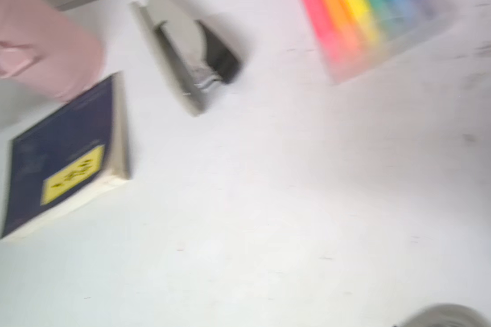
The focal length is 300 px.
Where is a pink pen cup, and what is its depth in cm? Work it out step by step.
Location: (16, 35)
Endpoints: (8, 78), (53, 8)
Size in the image = √((53 − 8)² + (78 − 8)²) = 83 px
Real size ≈ 8.3 cm
Distance from the camera = focal length × real size ÷ size in the image = 300 × 8.3 ÷ 83 = 30.0 cm
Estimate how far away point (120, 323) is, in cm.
26.4
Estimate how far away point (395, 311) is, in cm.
19.4
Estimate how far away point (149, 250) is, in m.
0.27
